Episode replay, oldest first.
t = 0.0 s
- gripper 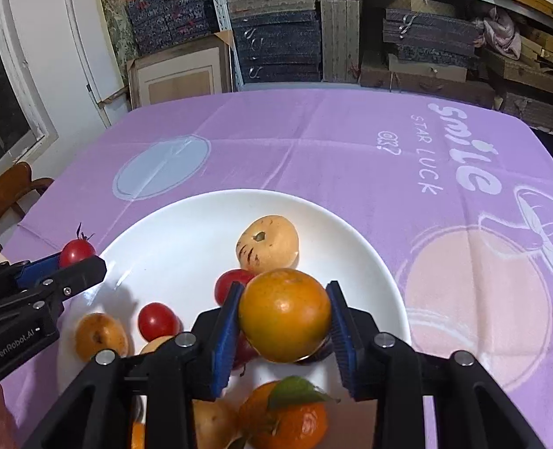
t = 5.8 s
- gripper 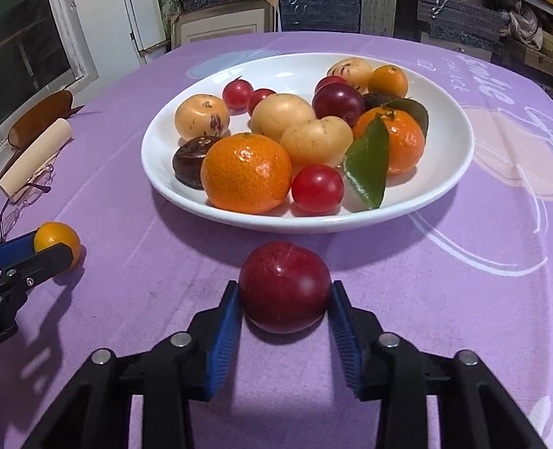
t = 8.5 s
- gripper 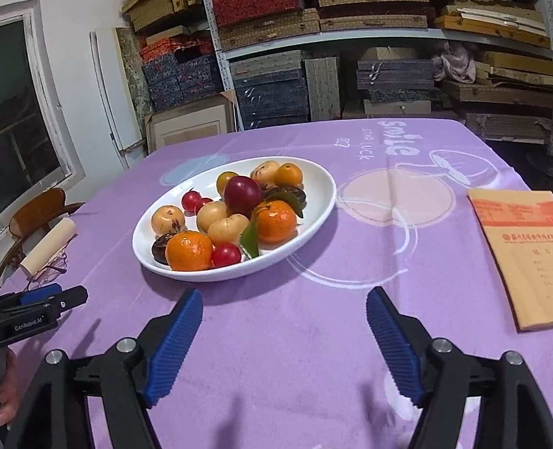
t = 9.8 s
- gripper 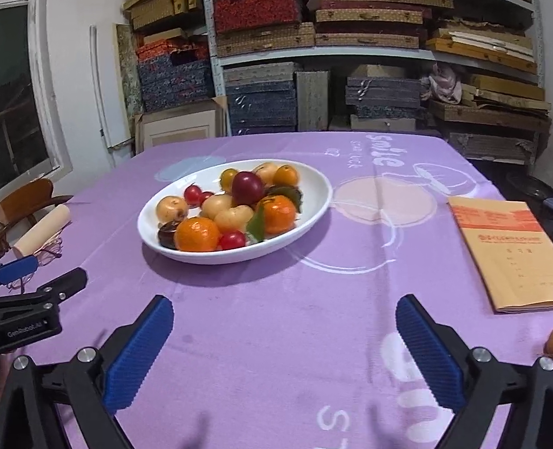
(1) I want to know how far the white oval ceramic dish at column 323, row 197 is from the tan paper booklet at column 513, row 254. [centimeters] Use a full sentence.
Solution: The tan paper booklet at column 513, row 254 lies at a distance from the white oval ceramic dish at column 323, row 197 of about 25.1 cm.
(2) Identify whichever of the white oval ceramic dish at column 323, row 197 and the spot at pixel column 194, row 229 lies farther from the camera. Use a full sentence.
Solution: Between the white oval ceramic dish at column 323, row 197 and the spot at pixel column 194, row 229, the greater distance from the camera belongs to the white oval ceramic dish at column 323, row 197.
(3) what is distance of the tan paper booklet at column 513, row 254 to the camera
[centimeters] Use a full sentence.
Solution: From the look of it, the tan paper booklet at column 513, row 254 is 22.4 cm from the camera.
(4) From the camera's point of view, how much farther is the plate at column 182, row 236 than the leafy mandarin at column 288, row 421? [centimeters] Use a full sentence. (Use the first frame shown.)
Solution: The plate at column 182, row 236 sits deeper in the scene than the leafy mandarin at column 288, row 421, by 13.1 cm.
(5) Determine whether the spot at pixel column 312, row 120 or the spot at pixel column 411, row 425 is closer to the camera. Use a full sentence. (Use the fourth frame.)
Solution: From the camera's viewpoint, the closer of the spot at pixel column 312, row 120 and the spot at pixel column 411, row 425 is the spot at pixel column 411, row 425.
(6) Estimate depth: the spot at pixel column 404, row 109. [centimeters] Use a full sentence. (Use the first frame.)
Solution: The spot at pixel column 404, row 109 lies at roughly 38.2 cm from the camera.
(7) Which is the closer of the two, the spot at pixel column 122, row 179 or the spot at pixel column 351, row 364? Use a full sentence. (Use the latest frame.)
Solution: Of the spot at pixel column 122, row 179 and the spot at pixel column 351, row 364, nearest the camera position is the spot at pixel column 351, row 364.
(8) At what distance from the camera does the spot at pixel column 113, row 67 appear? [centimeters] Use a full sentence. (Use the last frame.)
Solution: The depth at the spot at pixel column 113, row 67 is 125.0 cm.
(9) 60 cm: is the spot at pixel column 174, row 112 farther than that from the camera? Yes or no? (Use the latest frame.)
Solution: Yes
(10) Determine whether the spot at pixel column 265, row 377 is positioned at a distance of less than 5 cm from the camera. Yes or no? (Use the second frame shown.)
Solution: No
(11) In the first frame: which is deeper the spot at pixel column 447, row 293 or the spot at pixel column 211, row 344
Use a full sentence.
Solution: Measured from the camera, the farther of the spot at pixel column 447, row 293 and the spot at pixel column 211, row 344 is the spot at pixel column 447, row 293.
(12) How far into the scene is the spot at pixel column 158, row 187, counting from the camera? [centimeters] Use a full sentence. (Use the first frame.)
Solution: The picture puts the spot at pixel column 158, row 187 at a depth of 32.8 cm.
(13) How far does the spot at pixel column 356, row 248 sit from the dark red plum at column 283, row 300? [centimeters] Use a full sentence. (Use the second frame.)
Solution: The actual distance between the dark red plum at column 283, row 300 and the spot at pixel column 356, row 248 is close to 6.2 cm.
